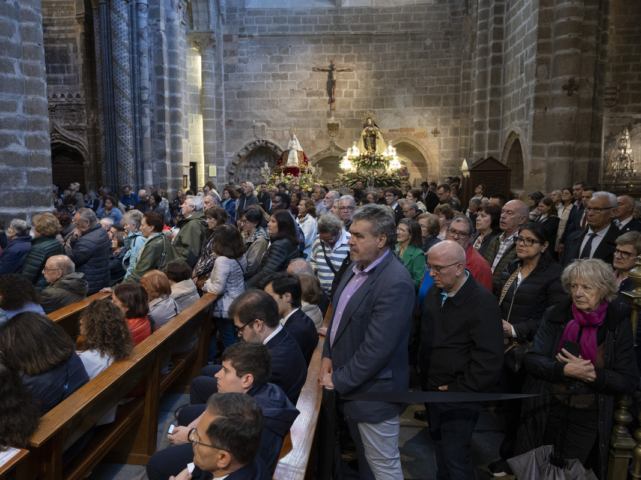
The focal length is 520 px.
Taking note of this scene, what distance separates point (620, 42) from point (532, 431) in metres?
12.9

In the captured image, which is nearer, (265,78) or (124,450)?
(124,450)

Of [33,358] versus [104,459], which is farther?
[104,459]

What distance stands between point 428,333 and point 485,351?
0.32m

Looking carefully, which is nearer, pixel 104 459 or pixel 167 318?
pixel 104 459

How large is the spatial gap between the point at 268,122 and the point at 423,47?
577 cm

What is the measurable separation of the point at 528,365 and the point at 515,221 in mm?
1633

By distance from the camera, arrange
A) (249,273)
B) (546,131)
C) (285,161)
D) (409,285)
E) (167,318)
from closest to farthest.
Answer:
(409,285) < (167,318) < (249,273) < (546,131) < (285,161)

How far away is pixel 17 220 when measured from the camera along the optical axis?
5.21m

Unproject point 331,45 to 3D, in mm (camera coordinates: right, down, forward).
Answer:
(364, -6615, 17631)

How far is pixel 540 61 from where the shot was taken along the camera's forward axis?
9.66m

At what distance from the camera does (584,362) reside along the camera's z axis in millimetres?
2620

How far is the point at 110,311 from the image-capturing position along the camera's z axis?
118 inches

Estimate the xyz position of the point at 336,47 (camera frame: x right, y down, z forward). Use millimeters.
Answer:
(528, -6553, 17633)

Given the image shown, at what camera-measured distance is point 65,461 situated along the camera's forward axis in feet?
8.75

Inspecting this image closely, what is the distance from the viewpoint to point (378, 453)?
8.30ft

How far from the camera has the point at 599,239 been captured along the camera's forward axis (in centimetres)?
485

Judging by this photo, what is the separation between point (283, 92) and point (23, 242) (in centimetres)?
1391

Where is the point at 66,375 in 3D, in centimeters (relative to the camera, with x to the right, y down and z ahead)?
(-131, 70, 265)

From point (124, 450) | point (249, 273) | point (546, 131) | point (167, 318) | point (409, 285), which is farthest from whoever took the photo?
point (546, 131)

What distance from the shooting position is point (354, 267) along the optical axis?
2.66 meters

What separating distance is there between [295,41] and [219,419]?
17.5 metres

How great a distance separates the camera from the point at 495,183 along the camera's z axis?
10.5 meters
